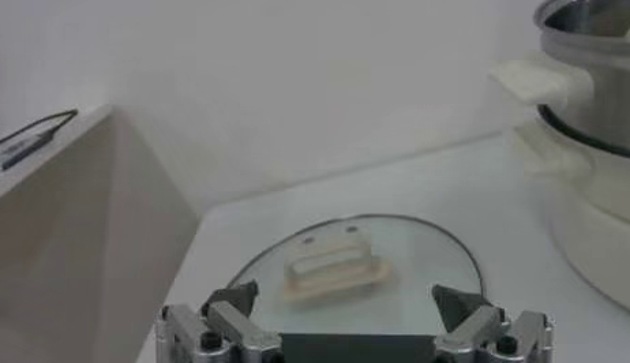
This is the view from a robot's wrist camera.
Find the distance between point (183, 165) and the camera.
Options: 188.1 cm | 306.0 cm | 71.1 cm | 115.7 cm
71.1 cm
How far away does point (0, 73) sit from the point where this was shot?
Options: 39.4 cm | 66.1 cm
66.1 cm
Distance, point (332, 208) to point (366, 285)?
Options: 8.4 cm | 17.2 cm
17.2 cm
